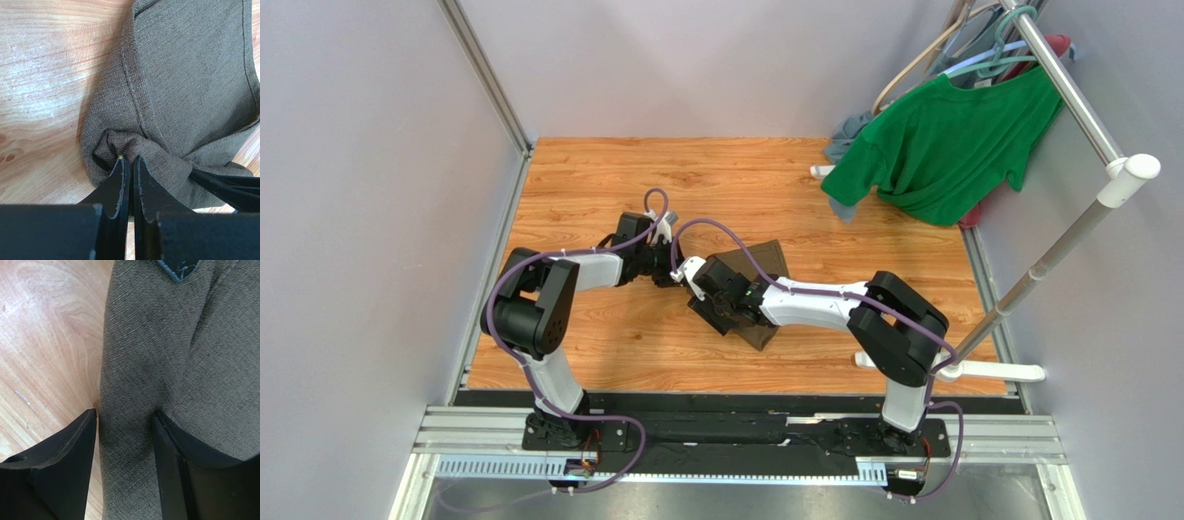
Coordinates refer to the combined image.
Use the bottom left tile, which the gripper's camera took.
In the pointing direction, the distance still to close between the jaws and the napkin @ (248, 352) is 0.03 m.
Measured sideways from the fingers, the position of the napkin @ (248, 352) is 0.08 m to the right.
